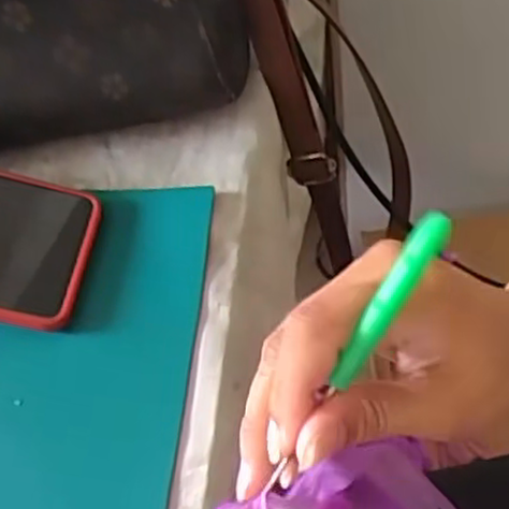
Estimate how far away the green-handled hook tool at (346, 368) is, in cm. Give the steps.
Edges: (435, 212), (274, 486)
Real size parallel to the image plane ≈ 9.9 cm
Apparent size = √((435 - 274)² + (486 - 212)²) = 318 px
Focal length ≈ 780 px
Depth = focal length × real size / apparent size = 780 × 9.9 / 318 = 24.3 cm
